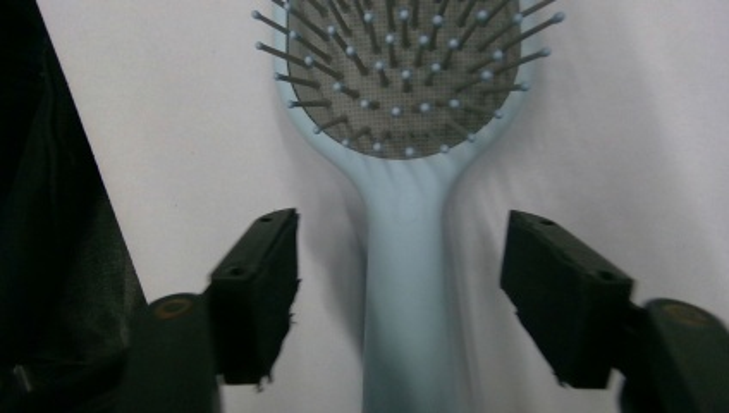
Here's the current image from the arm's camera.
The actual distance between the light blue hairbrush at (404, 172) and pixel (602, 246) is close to 2.8 in.
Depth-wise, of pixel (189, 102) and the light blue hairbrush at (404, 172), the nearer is the light blue hairbrush at (404, 172).
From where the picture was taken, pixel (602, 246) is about 4.4 in away.
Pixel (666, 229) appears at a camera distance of 4.3 in.
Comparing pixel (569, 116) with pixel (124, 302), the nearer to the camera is pixel (569, 116).
